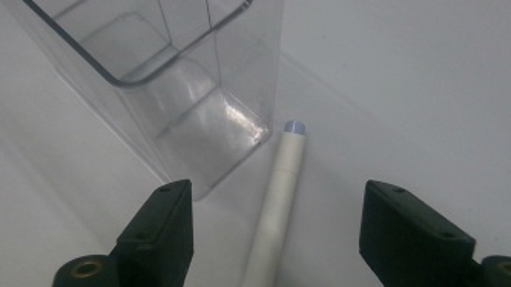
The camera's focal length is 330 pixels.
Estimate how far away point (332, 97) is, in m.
0.183
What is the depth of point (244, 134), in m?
0.151
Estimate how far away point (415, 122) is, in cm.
17.6
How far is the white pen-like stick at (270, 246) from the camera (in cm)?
14.1
